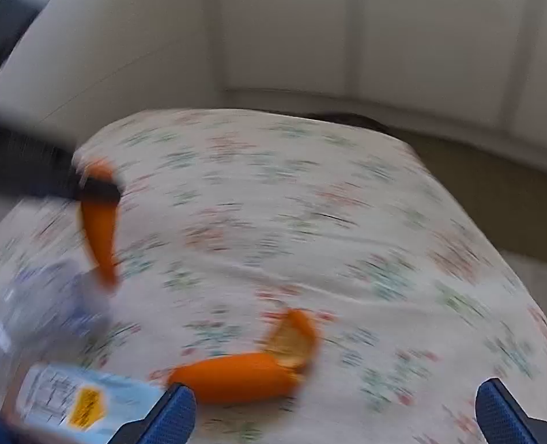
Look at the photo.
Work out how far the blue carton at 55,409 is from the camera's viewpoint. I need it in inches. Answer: 6.2 inches
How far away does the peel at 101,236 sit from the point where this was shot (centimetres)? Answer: 21.8 centimetres
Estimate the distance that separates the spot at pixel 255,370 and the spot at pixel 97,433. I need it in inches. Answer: 3.8 inches
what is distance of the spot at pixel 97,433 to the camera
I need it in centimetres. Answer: 14.7 centimetres
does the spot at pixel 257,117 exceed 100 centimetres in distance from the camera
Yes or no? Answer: no
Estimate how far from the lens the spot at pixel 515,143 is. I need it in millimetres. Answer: 755 millimetres
